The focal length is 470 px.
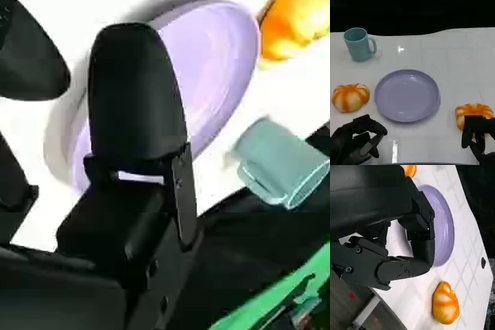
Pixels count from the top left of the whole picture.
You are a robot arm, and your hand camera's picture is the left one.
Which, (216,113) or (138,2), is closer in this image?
(138,2)

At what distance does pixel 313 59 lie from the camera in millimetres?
571

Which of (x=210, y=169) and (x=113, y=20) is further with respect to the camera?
(x=210, y=169)

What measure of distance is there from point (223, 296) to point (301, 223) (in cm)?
27.2

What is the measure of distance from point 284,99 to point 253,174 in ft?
0.331

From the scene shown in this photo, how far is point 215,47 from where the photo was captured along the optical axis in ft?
1.264

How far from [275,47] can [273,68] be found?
0.305 feet

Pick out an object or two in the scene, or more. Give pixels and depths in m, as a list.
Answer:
- lilac plate (202, 71): 0.401 m
- teal mug (281, 166): 0.558 m

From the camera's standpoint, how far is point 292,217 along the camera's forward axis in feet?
3.579

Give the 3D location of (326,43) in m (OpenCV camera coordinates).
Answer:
(0.187, -0.141, 0.564)

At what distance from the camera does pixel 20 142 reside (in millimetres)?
307

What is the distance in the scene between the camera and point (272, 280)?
3.245ft

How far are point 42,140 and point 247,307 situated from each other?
74.8 cm

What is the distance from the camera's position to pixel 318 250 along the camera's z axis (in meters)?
1.060

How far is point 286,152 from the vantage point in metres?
0.560

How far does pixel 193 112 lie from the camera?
1.429ft

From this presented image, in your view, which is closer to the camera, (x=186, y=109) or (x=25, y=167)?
(x=25, y=167)

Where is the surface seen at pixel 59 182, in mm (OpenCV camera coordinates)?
(-83, 13, 363)
